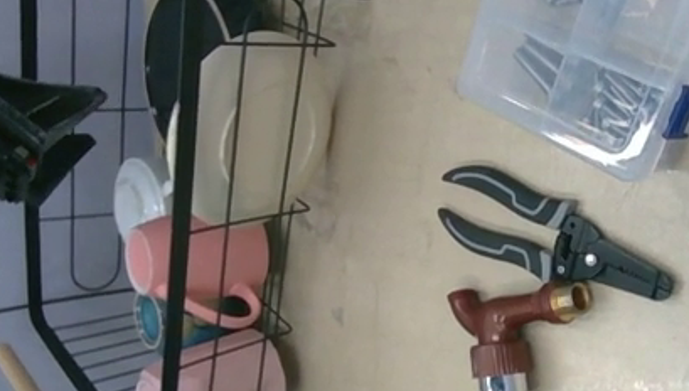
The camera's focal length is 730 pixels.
please estimate depth for the spot at 66,319
Options: 128.3 cm | 83.3 cm | 35.1 cm | 54.1 cm
-> 83.3 cm
please estimate depth for the spot at 467,218
Options: 50.5 cm | 23.4 cm
-> 50.5 cm
please estimate depth for the spot at 538,122
Options: 40.4 cm | 75.9 cm
-> 40.4 cm
please estimate depth for the spot at 502,10
Options: 4.0 cm | 42.6 cm | 19.4 cm | 8.8 cm
-> 42.6 cm
please estimate depth for the spot at 256,46
Options: 53.6 cm | 204.3 cm | 83.7 cm | 130.7 cm
-> 53.6 cm
please estimate depth for the spot at 627,231
Options: 63.5 cm | 26.4 cm | 17.0 cm | 40.9 cm
-> 40.9 cm
In three-dimensional space, how far apart are the spot at 66,319 and the spot at 467,218?
Options: 52.9 cm | 28.4 cm
-> 52.9 cm
Guess how far the spot at 327,285 is from the lens.
Options: 140.0 cm | 64.2 cm | 13.5 cm | 29.4 cm
-> 64.2 cm
